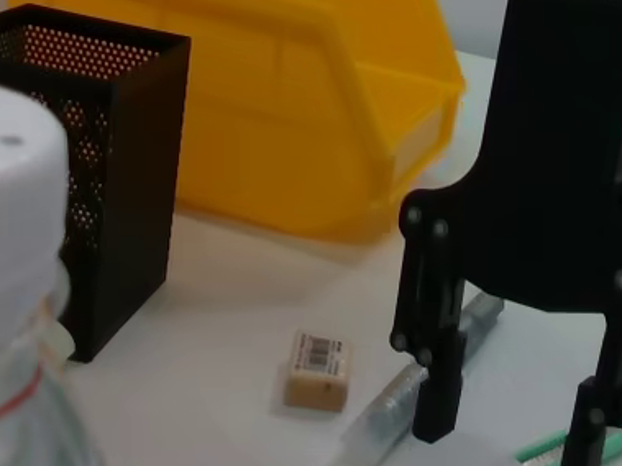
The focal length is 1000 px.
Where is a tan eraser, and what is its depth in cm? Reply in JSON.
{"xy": [319, 370], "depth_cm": 36.5}
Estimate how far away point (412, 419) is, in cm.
35.5
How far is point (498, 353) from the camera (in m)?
0.421
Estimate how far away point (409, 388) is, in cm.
36.5
